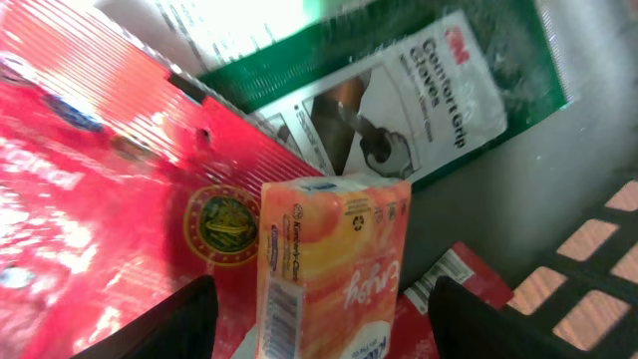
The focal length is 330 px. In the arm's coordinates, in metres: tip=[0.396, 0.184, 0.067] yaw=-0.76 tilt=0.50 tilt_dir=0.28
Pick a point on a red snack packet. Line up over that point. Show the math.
Red snack packet: pixel (460, 264)
Going straight down, the gripper lands at: (318, 294)
Gap right in the image ≈ 0.079 m
Gap up in the image ≈ -0.008 m, ignoring height (the point only appears above the landing spot because of the viewpoint)
Image right, in the arm's axes = (cos(yaw), sin(yaw)) = (cos(-0.76), sin(-0.76)) = (0.725, -0.689)
Image up, in the arm's axes = (-sin(yaw), cos(yaw)) = (0.689, 0.725)
Move = gap right × image right + gap up × image up = 0.079 × (0.725, -0.689) + (-0.008) × (0.689, 0.725) = (0.052, -0.060) m
New position = tip + move = (0.396, 0.184) + (0.052, -0.060) = (0.448, 0.124) m
Distance to move = √(0.052² + (-0.060)²) = 0.079 m
Lined up already (within 0.02 m)? 0.079 ≥ 0.02, so no
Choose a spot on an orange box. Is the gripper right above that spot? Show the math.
Orange box: pixel (333, 223)
Going straight down, the gripper lands at: (318, 294)
Gap right in the image ≈ -0.001 m
Gap up in the image ≈ 0.024 m
Image right, in the arm's axes = (cos(yaw), sin(yaw)) = (cos(-0.76), sin(-0.76)) = (0.725, -0.689)
Image up, in the arm's axes = (-sin(yaw), cos(yaw)) = (0.689, 0.725)
Move = gap right × image right + gap up × image up = -0.001 × (0.725, -0.689) + 0.024 × (0.689, 0.725) = (0.016, 0.018) m
New position = tip + move = (0.396, 0.184) + (0.016, 0.018) = (0.412, 0.202) m
Distance to move = √(0.016² + 0.018²) = 0.024 m
Lined up (within 0.02 m)? 0.024 ≥ 0.02, so no
